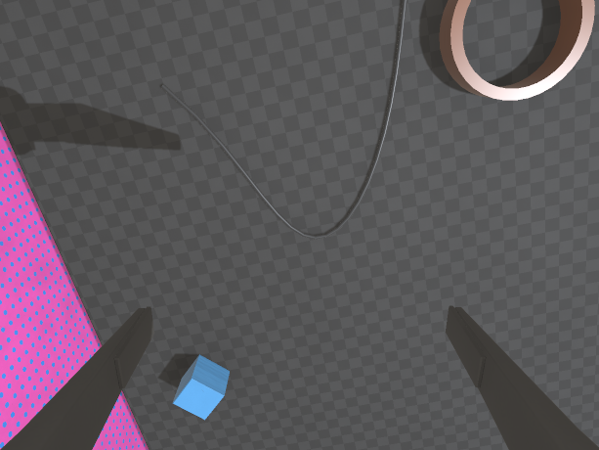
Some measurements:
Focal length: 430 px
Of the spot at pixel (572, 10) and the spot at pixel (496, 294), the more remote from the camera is the spot at pixel (496, 294).
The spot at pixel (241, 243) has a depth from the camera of 35.2 cm.
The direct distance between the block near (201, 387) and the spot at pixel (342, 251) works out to 16.6 cm.
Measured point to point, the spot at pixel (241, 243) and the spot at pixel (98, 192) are 11.9 cm apart.
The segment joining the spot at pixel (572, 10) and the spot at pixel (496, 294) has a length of 22.1 cm.
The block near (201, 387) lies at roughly 36.4 cm from the camera.
